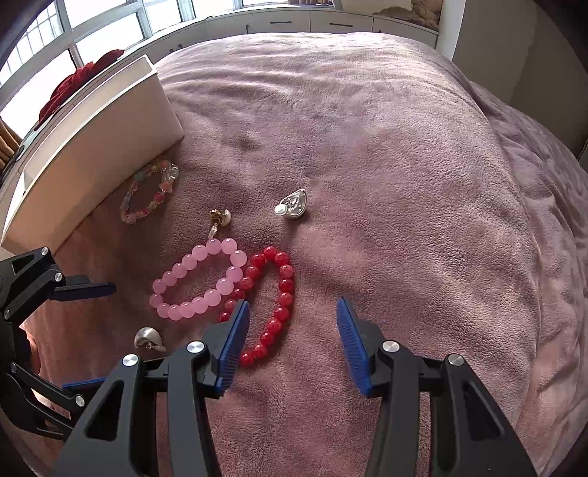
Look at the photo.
closer one (the point at x=321, y=297, the point at x=438, y=392) ... point at x=438, y=392
camera depth of the point at x=230, y=337 (cm) ... 8
range the point at x=470, y=258 to the point at x=468, y=356 (cm) ... 6
depth to the point at x=470, y=258 (cm) ... 11
depth difference (the point at x=142, y=103 farther than the point at x=468, y=356) (cm) ... 7
